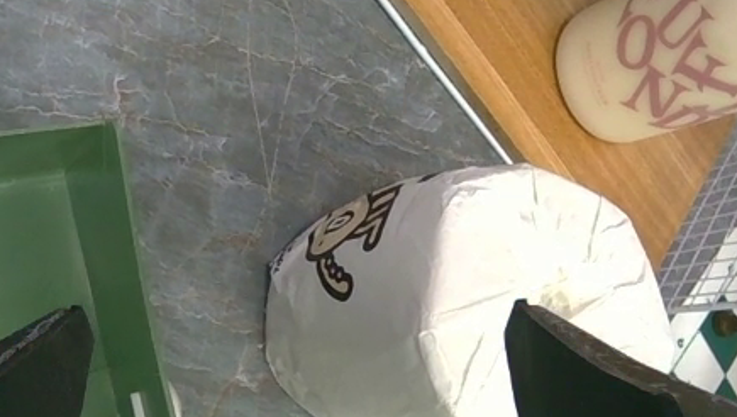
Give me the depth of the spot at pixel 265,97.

~317 mm

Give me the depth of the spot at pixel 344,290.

~247 mm

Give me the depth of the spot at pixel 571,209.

~249 mm

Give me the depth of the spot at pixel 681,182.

~455 mm

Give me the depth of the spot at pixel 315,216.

~322 mm

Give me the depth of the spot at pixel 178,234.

~284 mm

